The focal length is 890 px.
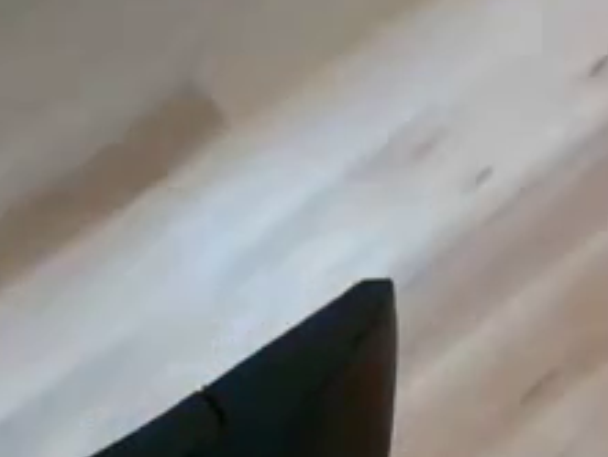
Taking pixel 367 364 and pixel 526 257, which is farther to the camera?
pixel 526 257

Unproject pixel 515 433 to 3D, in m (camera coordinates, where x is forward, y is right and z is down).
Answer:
(0.373, 0.090, 0.087)

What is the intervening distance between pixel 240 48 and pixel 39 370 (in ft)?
0.541

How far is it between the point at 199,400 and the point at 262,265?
0.326 m

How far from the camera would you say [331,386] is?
0.079 m

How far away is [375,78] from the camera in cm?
40.8

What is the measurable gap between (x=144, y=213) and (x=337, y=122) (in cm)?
9.4

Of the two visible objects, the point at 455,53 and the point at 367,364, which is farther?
the point at 455,53

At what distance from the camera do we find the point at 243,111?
41.6 centimetres

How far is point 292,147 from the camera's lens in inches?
16.11

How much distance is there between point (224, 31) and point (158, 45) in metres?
0.031

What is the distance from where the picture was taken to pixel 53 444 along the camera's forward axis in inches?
16.08

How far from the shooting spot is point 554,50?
1.301ft

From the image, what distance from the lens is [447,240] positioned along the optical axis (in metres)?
0.390

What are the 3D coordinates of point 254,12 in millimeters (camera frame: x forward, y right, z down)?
(423, -22, -101)

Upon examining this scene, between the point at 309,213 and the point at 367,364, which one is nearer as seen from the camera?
the point at 367,364

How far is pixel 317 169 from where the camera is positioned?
40.5 cm

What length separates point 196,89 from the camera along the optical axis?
422 millimetres

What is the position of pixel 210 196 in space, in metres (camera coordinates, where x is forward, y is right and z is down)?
(0.413, -0.039, -0.015)

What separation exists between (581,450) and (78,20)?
299 mm

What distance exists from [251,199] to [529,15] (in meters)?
0.153
